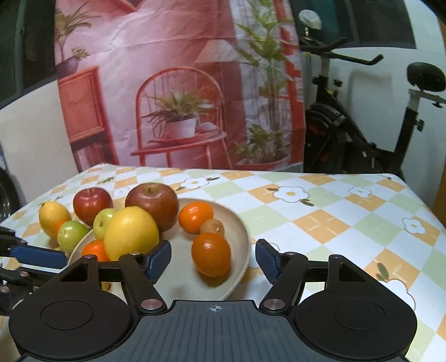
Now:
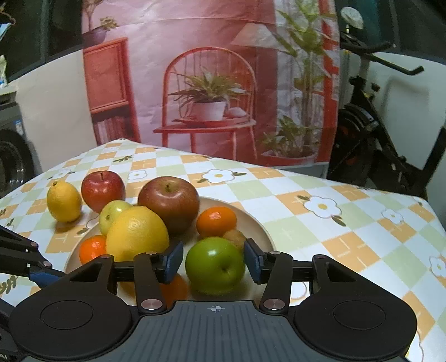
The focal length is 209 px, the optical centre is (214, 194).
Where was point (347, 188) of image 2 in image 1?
[314, 176]
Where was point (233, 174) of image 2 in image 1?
[207, 179]
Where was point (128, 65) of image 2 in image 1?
[101, 93]
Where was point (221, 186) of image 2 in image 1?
[197, 191]
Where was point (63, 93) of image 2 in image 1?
[41, 125]
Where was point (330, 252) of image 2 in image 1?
[302, 228]
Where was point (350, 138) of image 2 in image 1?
[320, 135]
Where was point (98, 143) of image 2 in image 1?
[80, 171]
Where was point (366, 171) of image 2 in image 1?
[340, 164]
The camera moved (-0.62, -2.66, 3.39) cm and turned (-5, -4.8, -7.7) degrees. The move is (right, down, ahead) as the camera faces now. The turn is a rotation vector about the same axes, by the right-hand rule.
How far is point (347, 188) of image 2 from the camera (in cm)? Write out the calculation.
In image 1: (314, 176)
Lens distortion: too large to triangulate
Depth by eye ~ 30.2 cm
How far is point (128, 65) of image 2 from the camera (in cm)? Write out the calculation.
In image 1: (101, 93)
Lens distortion: too large to triangulate
Depth by eye ~ 67.1 cm
